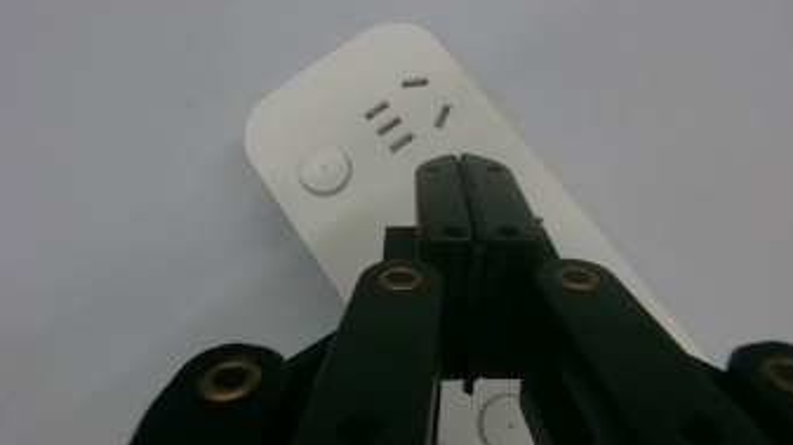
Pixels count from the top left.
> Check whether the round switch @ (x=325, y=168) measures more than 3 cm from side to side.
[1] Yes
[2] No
2
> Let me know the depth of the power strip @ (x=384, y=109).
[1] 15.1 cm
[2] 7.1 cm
1
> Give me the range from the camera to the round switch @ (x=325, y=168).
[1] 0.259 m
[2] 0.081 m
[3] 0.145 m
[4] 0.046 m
3
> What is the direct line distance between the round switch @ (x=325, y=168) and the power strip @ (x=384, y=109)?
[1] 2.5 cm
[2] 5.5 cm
1
